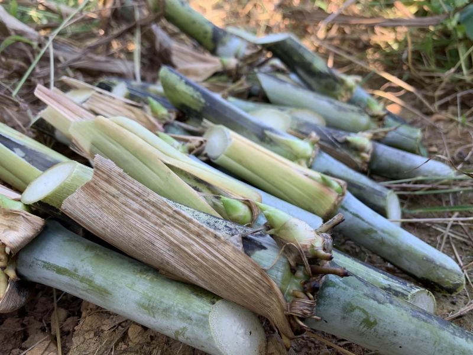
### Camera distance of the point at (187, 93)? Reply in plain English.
The point at (187, 93) sits 20.1 inches from the camera.

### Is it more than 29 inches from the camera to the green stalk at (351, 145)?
Nope.

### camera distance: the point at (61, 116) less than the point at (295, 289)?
Nope.

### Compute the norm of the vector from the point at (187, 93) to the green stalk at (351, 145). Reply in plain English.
The distance from the point at (187, 93) to the green stalk at (351, 145) is 5.5 inches.

